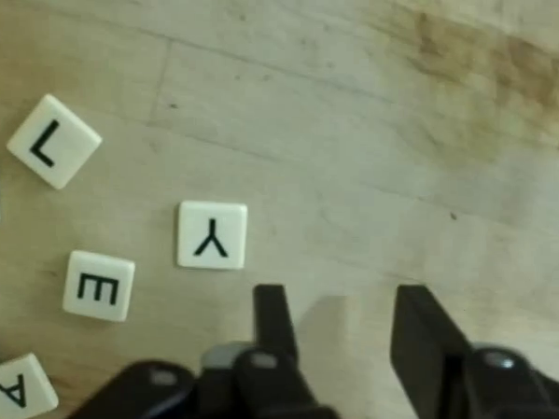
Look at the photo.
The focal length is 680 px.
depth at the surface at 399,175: 19.5 cm.
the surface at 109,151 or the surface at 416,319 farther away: The surface at 109,151.
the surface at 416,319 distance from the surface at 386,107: 6.2 cm.
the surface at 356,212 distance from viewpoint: 19.7 cm.
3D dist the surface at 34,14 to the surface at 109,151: 4.0 cm.
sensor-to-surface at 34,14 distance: 17.6 cm.
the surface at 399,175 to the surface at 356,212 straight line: 1.5 cm.
